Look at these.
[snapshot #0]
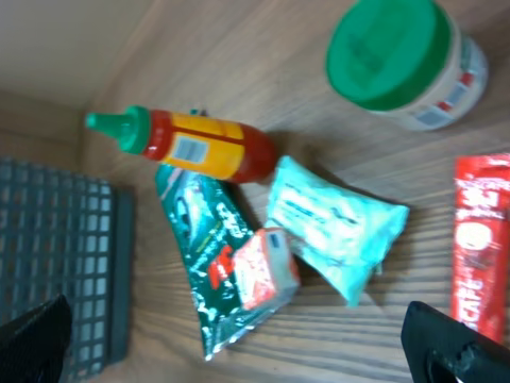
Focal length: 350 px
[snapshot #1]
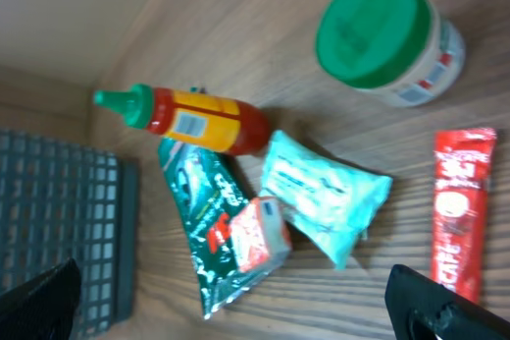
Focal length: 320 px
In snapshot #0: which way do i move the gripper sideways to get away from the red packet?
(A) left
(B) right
A

